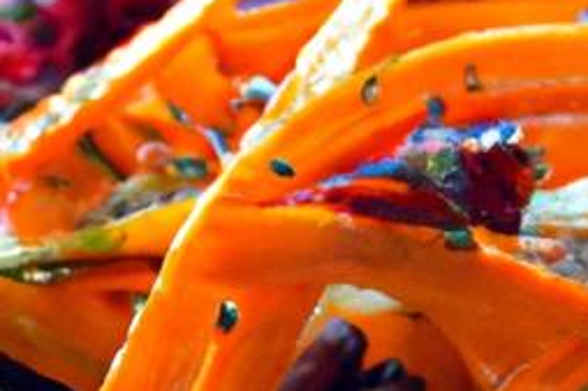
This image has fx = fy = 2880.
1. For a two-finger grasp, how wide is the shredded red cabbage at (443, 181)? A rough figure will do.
Maybe 1 cm.
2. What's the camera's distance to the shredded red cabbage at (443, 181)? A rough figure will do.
Estimated at 27 cm.
